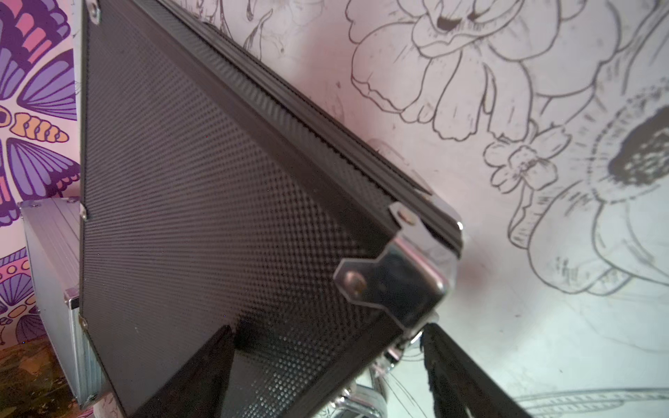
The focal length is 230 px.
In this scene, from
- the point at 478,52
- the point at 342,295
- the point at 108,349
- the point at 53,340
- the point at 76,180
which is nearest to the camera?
the point at 342,295

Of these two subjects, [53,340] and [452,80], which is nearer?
[452,80]

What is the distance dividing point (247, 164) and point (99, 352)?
0.909 ft

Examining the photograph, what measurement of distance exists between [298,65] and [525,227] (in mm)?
130

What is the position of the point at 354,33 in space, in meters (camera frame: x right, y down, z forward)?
(0.013, -0.077, 0.112)

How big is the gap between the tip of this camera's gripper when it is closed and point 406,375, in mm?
63

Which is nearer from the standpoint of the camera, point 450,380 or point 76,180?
point 450,380

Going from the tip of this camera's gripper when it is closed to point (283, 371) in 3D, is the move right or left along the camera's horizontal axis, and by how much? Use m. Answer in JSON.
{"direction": "left", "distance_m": 0.017}

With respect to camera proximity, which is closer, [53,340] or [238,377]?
[238,377]

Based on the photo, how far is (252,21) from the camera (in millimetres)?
143

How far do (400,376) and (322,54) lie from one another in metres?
0.167

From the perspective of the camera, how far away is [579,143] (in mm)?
79

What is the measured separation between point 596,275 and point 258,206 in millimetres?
120

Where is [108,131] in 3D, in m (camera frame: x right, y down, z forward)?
(-0.124, -0.039, 0.132)

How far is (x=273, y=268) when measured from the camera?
0.269ft

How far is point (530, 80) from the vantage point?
0.272 feet

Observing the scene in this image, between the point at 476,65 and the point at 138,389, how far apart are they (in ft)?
0.944

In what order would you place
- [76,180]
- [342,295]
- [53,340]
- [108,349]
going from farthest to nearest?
[76,180] → [53,340] → [108,349] → [342,295]

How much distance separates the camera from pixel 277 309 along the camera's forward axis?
8.4cm

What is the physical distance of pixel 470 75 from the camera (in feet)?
0.301

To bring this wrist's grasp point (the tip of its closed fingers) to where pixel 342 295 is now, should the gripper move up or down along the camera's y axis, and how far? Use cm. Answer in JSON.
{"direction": "up", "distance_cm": 2.6}

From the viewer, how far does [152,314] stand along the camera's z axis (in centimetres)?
14.2

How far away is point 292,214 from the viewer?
74 millimetres

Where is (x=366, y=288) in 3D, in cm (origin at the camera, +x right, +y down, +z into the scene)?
(1.0, 2.0, 6.2)

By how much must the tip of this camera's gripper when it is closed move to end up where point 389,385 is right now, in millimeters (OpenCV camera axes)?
(34, 45, 38)

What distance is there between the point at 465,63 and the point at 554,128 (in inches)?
1.51

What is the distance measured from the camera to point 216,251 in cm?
9.7
